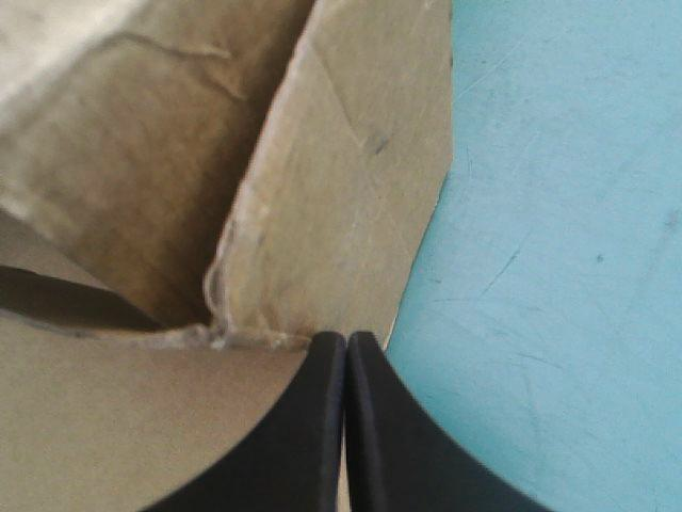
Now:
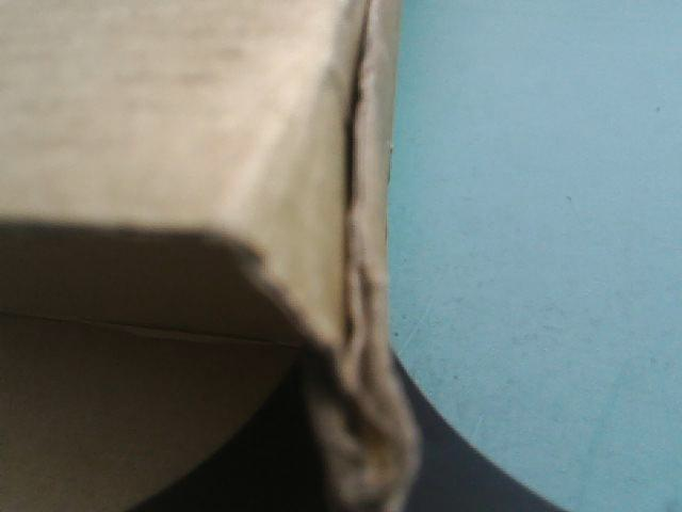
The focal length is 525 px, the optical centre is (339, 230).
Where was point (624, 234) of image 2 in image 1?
out of view
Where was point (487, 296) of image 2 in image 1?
[571, 39]
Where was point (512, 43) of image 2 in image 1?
out of view
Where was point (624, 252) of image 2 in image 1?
out of view
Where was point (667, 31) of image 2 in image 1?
out of view
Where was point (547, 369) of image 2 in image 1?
[605, 105]
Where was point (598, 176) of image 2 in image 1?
out of view
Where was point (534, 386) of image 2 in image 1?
[589, 116]
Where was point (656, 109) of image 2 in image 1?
out of view
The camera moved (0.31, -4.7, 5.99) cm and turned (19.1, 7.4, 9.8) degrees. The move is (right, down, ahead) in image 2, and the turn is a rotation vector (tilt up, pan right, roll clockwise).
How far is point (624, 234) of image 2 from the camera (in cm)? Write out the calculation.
Match in image 1: out of view, so can't triangulate
Depth ≈ 25.6 cm
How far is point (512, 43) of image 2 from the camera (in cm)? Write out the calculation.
Match in image 1: out of view, so can't triangulate
Depth ≈ 34.5 cm
